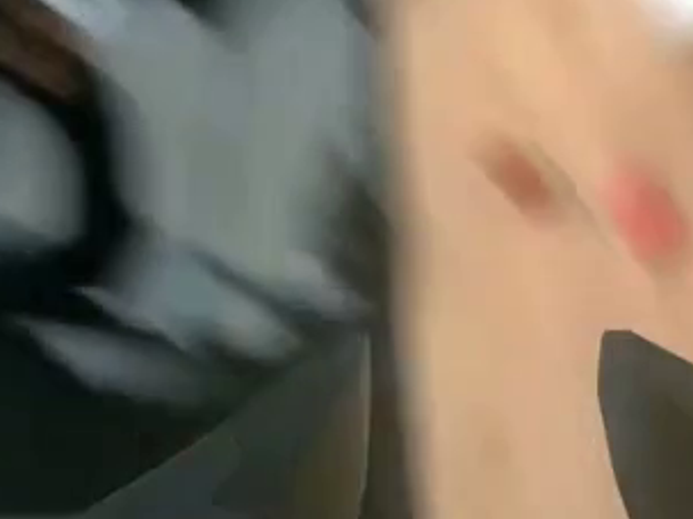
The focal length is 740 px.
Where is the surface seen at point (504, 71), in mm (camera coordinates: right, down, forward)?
(83, -98, 376)

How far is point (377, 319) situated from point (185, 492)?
0.346 metres

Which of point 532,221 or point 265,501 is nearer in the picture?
point 265,501

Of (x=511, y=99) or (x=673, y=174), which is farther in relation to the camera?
(x=511, y=99)

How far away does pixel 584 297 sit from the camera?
30.9 cm

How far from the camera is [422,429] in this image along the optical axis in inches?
14.29

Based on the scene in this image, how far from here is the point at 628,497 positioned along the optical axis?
0.094 meters

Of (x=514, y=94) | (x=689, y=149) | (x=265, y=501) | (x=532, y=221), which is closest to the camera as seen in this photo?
(x=265, y=501)

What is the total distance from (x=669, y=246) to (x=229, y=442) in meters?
0.253

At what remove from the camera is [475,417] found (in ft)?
1.116

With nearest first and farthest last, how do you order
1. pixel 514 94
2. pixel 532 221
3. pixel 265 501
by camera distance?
pixel 265 501
pixel 532 221
pixel 514 94

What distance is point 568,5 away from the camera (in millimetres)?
350

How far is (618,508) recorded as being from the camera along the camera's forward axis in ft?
0.920

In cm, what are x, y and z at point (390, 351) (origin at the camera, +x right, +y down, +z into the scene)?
(2.5, 4.8, 39.3)

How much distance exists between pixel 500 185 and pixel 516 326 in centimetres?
7.2

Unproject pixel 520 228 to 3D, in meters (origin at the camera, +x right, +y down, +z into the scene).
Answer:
(0.083, -0.015, 0.343)

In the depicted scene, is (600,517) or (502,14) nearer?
(600,517)

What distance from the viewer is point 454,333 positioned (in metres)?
0.361

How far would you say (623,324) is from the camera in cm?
29.3

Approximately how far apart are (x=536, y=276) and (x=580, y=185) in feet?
0.149

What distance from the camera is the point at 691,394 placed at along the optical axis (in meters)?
0.081

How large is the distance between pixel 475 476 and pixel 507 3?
9.57 inches

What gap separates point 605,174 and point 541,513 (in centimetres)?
14.6
